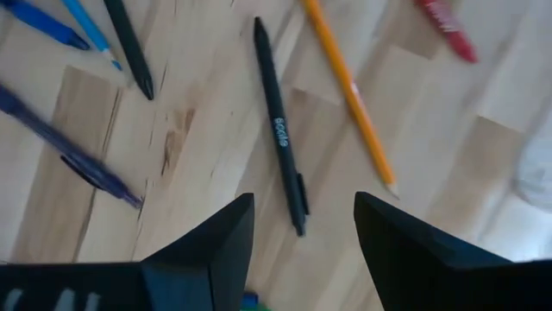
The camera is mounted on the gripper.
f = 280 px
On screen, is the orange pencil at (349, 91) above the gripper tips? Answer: yes
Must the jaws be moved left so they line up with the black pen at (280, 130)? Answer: yes
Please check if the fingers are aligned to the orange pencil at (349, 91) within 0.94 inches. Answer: no
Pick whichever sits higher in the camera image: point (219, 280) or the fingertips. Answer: the fingertips
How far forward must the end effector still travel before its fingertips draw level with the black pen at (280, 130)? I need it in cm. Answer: approx. 8.4 centimeters
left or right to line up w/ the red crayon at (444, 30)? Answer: right
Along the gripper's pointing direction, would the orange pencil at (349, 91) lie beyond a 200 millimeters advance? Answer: no
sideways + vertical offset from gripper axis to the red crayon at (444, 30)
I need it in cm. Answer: right: 9.6 centimeters; up: 6.9 centimeters
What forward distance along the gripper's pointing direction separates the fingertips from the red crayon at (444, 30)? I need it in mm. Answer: approx. 104 millimeters
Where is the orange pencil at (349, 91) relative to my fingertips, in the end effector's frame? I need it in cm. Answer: right: 3.4 centimeters; up: 3.1 centimeters; forward: 9.3 centimeters
